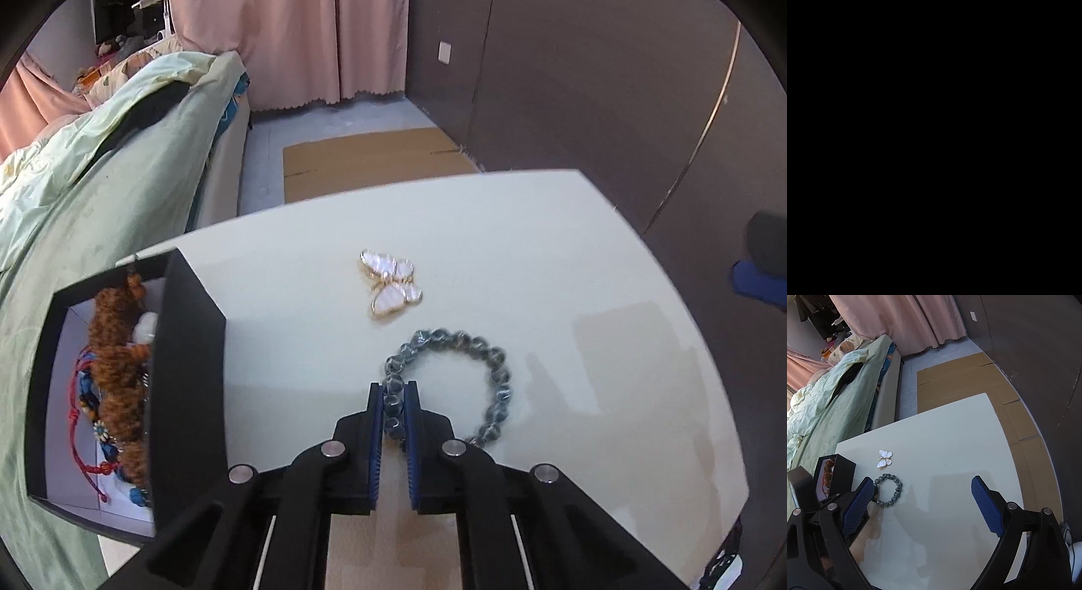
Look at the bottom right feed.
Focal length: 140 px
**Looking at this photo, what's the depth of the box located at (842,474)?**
Roughly 10.0 inches from the viewpoint.

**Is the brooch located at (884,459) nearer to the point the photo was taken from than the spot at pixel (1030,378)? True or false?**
True.

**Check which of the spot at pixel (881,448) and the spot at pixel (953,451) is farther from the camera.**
It would be the spot at pixel (881,448).

